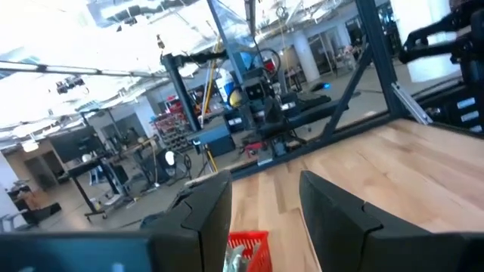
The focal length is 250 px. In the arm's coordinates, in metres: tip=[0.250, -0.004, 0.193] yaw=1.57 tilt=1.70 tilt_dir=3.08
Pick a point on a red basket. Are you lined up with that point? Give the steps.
Red basket: at (247, 238)
Where the gripper would land, going straight down: below the image
Error right in the image: about -0.067 m
Error up in the image: about 0.199 m
Image right, in the arm's axes = (cos(yaw), sin(yaw)) = (cos(1.57), sin(1.57)) = (0.001, 1.000)
Image up, in the arm's axes = (-sin(yaw), cos(yaw)) = (-1.000, 0.001)
Move = error right * image right + error up * image up = -0.067 * (0.001, 1.000) + 0.199 * (-1.000, 0.001) = (-0.199, -0.067) m
New position = tip + move = (0.250, -0.004) + (-0.199, -0.067) = (0.051, -0.071) m
Length of the move = sqrt((-0.199)^2 + (-0.067)^2) = 0.210 m
Lined up (within 0.02 m)? 0.210 >= 0.02, so no
